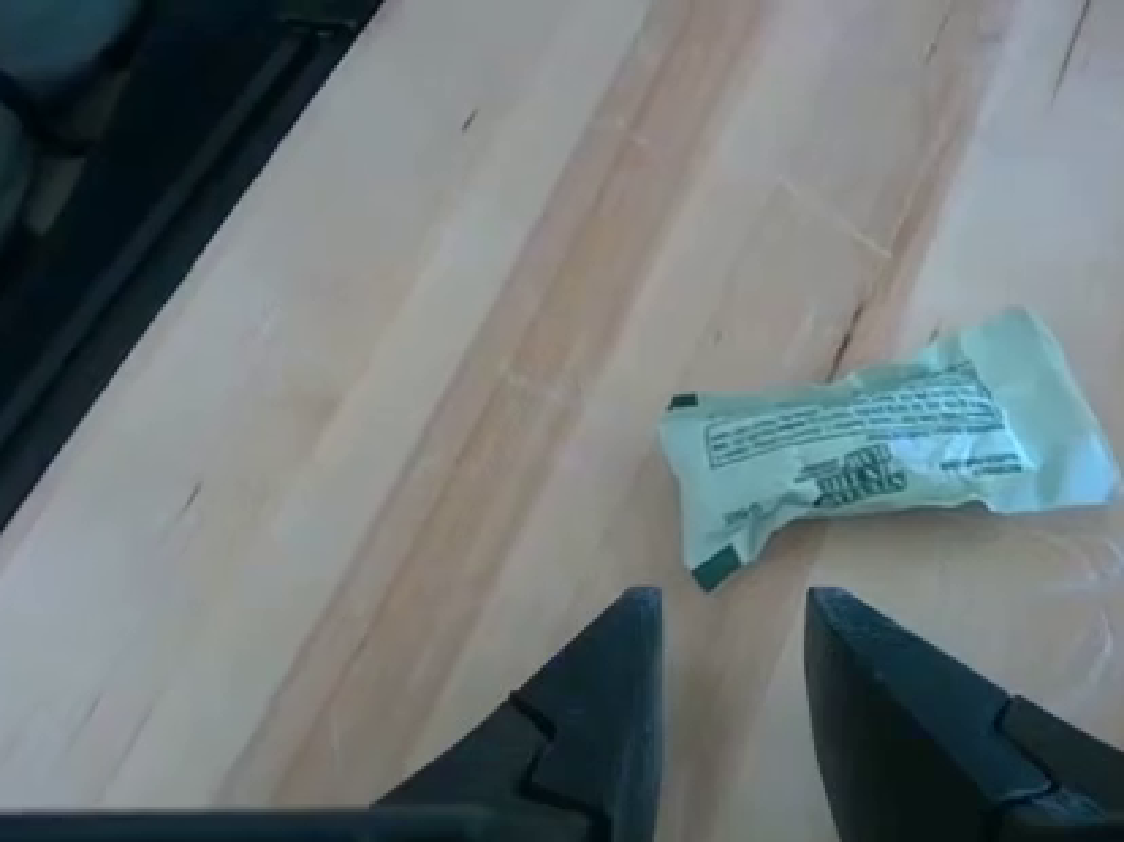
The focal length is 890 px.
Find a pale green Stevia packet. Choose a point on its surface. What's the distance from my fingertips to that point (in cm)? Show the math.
Where the fingertips would meet: pixel (753, 635), depth ≈ 10.9 cm
Pale green Stevia packet: pixel (948, 430), depth ≈ 12.0 cm
Forward = object depth - fingertip depth = 12.0 - 10.9 = 1.1 cm
Right of the fingertips ≈ 2.7 cm
Down from the fingertips ≈ -2.6 cm
Straight-line distance = √(forward² + right² + down²) = √(1.1² + 2.7² + (-2.6)²) = 3.9 cm
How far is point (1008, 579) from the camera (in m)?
0.116
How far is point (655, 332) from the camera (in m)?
0.146
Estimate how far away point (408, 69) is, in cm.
19.3
